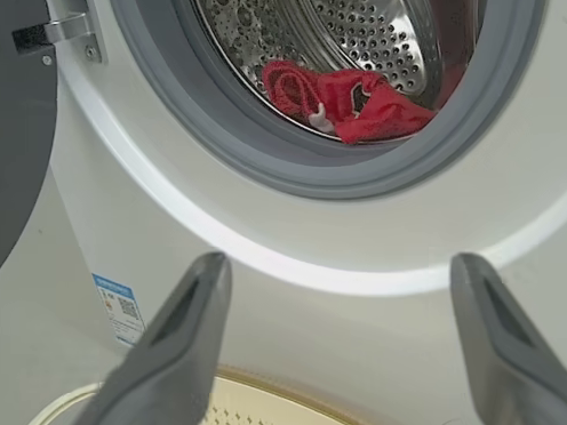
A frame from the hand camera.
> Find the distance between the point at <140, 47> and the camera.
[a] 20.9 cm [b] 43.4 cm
b
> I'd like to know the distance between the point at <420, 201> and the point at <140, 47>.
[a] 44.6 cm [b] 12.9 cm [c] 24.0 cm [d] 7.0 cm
c
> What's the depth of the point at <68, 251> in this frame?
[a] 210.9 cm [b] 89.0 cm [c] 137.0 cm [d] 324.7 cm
b
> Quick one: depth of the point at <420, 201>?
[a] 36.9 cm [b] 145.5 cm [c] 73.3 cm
a
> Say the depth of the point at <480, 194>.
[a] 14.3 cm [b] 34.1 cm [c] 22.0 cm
b
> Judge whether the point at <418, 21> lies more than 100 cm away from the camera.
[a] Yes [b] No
b
